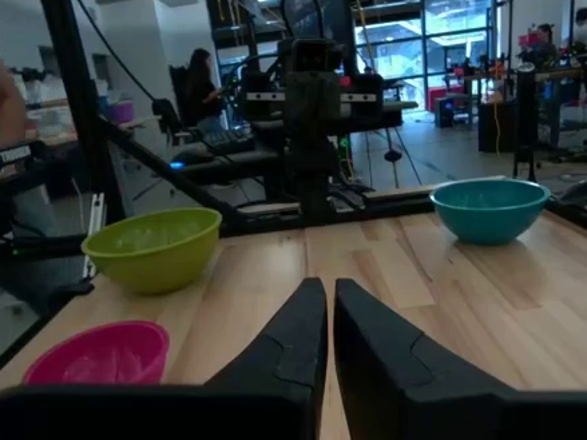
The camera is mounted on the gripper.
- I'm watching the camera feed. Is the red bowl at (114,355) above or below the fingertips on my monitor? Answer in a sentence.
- The red bowl at (114,355) appears below the fingertips in the image.
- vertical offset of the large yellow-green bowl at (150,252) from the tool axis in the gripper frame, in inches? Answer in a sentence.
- In the tool frame, the vertical correction needed to align with the large yellow-green bowl at (150,252) is 6.3 in down.
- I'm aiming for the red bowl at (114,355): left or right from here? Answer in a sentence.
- To grasp the red bowl at (114,355), the jaws have to slide left.
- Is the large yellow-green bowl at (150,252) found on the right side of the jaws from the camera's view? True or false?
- False
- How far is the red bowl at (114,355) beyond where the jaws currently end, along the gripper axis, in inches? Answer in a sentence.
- For the fingertips to be even with the red bowl at (114,355), the arm must advance 9.6 in.
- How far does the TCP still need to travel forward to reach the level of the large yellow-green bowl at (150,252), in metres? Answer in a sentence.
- The forward offset of the large yellow-green bowl at (150,252) from the gripper's fingertips along the tool axis is 0.378 m.
